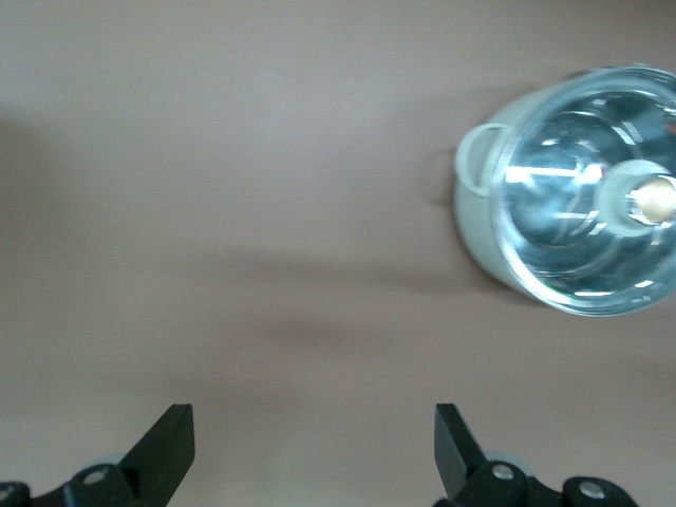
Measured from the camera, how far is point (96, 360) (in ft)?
1.824

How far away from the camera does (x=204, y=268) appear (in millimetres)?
534

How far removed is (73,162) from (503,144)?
19.81 inches

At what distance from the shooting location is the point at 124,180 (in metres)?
0.509

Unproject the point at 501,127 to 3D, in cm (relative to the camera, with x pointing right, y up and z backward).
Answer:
(15.9, 13.0, -40.5)

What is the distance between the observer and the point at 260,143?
506 millimetres

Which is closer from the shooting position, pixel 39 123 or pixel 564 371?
pixel 39 123

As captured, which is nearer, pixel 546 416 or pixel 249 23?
pixel 249 23

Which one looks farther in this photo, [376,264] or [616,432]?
[616,432]

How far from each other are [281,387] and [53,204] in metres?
0.379

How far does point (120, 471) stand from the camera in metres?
0.107

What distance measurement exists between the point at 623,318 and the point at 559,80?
33.4 cm

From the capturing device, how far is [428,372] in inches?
22.51

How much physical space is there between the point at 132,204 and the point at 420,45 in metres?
0.407

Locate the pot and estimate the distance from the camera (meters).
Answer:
[496,248], 0.412 meters

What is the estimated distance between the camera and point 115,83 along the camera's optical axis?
0.489 meters

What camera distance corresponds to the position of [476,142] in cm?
42.3

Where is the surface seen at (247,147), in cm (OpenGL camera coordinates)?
(-11.6, 13.7, -50.6)
